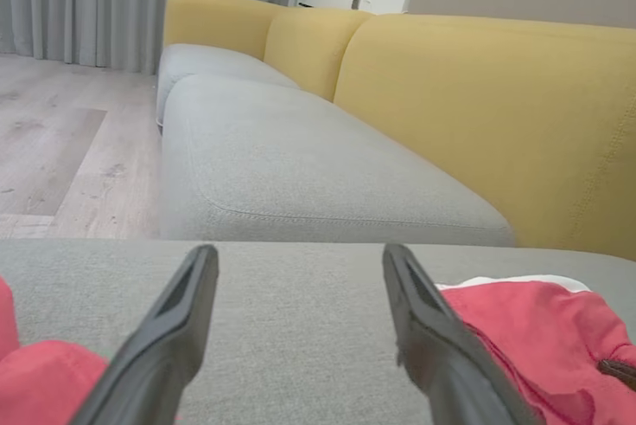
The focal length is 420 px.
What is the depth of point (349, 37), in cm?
154.5
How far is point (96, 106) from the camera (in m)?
2.06
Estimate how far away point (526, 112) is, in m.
0.76
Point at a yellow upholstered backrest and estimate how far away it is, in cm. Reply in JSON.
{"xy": [575, 117], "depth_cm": 67.8}
